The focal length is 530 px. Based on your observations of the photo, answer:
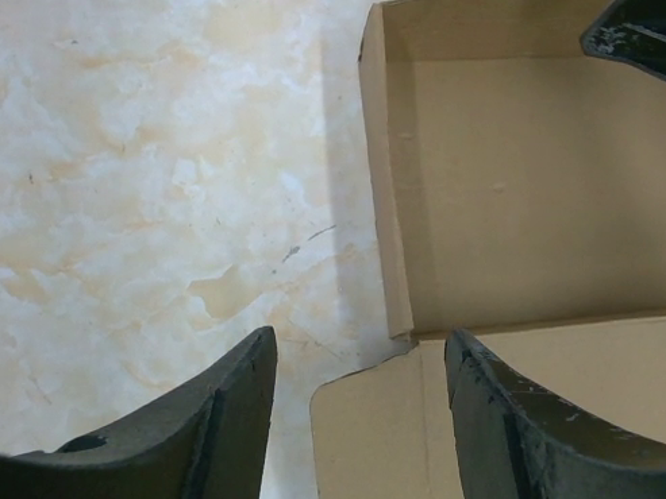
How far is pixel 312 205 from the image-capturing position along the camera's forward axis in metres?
0.33

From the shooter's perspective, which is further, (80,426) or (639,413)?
(80,426)

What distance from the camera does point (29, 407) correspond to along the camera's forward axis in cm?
29.7

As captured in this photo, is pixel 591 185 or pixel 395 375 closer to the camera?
pixel 395 375

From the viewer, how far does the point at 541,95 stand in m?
0.35

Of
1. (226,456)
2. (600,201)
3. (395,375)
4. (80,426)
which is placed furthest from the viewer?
(600,201)

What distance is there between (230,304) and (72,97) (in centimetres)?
16.2

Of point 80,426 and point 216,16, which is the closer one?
point 80,426

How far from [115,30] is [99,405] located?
0.23 metres

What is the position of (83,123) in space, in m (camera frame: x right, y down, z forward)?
(-0.152, -0.077, 0.334)

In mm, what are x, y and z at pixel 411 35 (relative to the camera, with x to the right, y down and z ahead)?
(48, -131, 327)

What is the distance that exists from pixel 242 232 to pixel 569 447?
27.2 cm

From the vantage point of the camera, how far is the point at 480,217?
13.03 inches

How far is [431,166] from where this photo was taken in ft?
1.11

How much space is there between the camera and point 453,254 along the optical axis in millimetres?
325

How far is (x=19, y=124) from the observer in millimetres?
332

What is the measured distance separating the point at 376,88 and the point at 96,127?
17.3 centimetres

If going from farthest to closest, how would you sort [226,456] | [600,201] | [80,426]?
[600,201]
[80,426]
[226,456]

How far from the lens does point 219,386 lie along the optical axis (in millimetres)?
102

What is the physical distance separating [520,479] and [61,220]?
1.024ft

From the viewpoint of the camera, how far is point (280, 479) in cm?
29.4

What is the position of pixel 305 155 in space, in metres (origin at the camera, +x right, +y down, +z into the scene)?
(-0.016, -0.058, 0.335)

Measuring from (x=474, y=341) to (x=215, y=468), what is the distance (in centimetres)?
7.2
